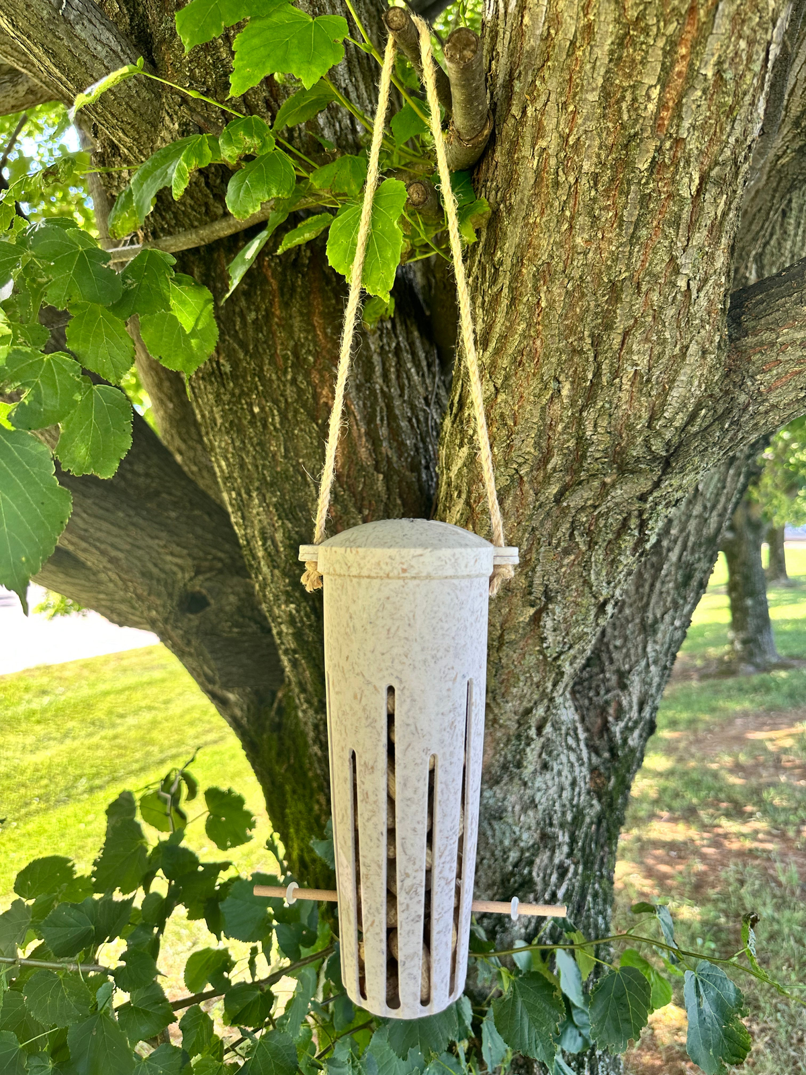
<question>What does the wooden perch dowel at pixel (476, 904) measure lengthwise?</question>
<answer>16.9 cm</answer>
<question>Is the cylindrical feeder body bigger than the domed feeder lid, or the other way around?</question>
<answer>The cylindrical feeder body</answer>
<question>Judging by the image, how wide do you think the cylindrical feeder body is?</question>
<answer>7.0 cm</answer>
